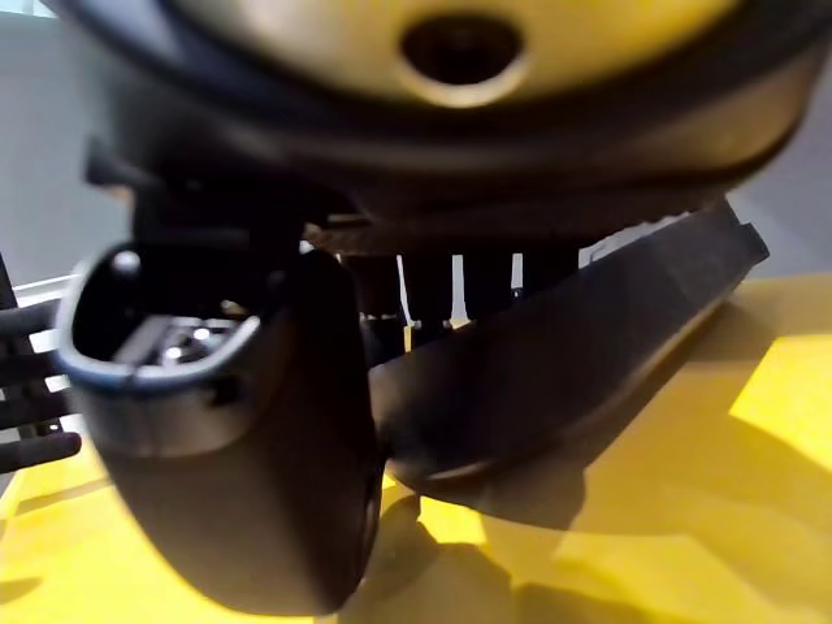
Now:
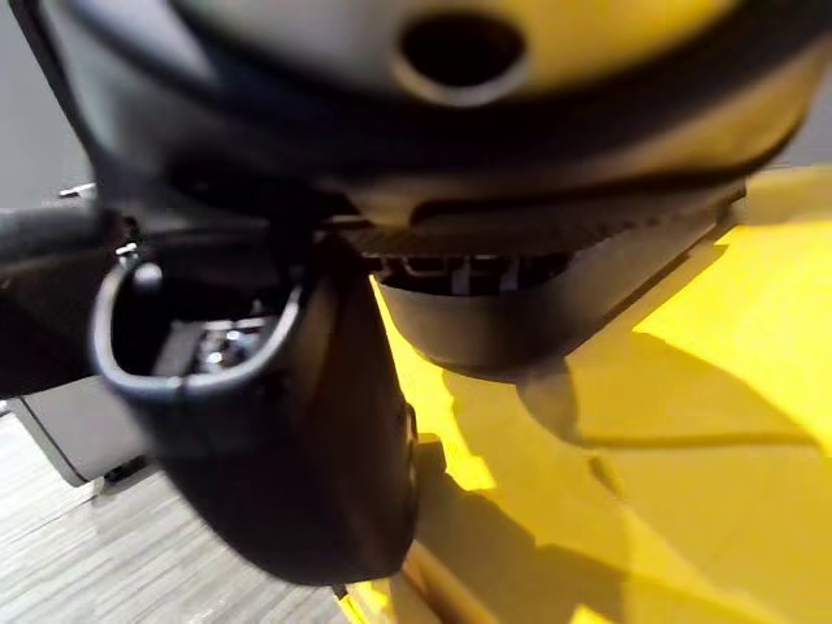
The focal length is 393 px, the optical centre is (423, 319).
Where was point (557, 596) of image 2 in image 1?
out of view
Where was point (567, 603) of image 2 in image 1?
out of view
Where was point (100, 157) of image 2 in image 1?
on the gripper
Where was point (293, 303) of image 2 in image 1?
moved
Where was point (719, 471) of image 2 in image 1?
out of view
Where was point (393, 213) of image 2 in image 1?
moved
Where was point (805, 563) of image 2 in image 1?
out of view
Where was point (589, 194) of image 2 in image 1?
on the gripper
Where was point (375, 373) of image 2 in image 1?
on the gripper
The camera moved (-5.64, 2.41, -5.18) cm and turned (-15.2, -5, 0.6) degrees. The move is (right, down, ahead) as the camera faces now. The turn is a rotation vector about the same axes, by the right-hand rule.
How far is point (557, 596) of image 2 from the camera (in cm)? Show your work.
Match in image 1: out of view, so can't triangulate
Depth ≈ 10.9 cm
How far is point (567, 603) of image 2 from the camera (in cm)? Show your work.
Match in image 1: out of view, so can't triangulate
Depth ≈ 10.6 cm
